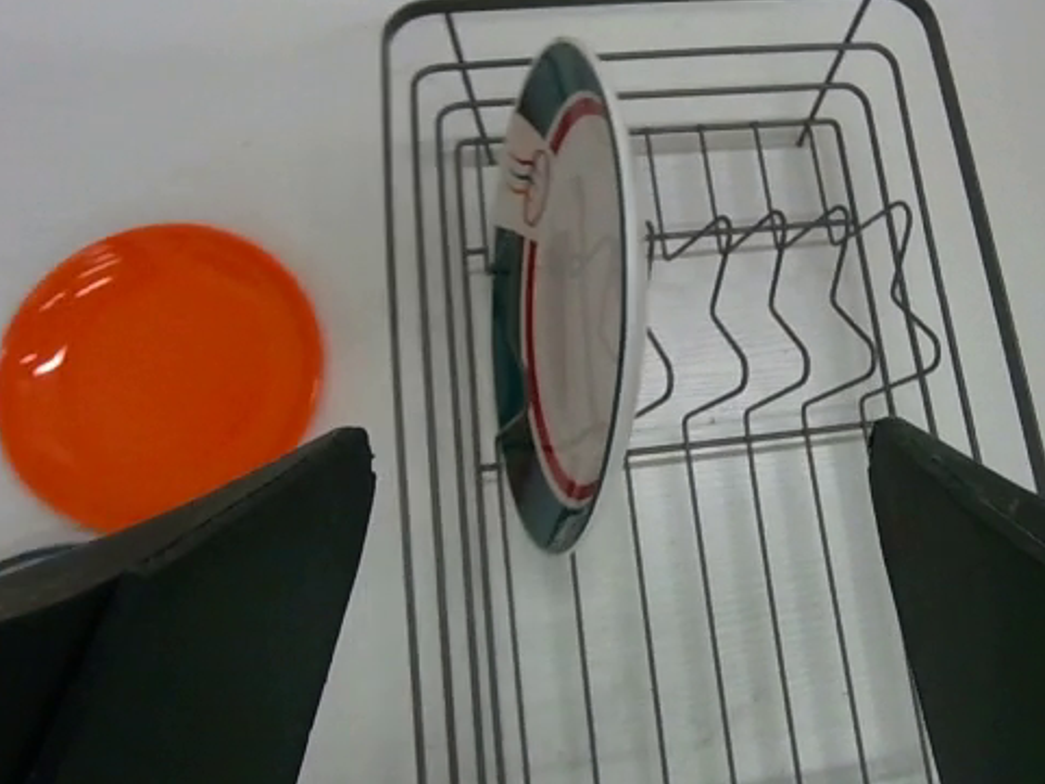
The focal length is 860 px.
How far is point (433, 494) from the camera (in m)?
0.417
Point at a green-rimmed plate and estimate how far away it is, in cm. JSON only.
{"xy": [570, 292], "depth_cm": 35.5}
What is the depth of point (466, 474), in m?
0.425
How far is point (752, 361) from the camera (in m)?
0.454
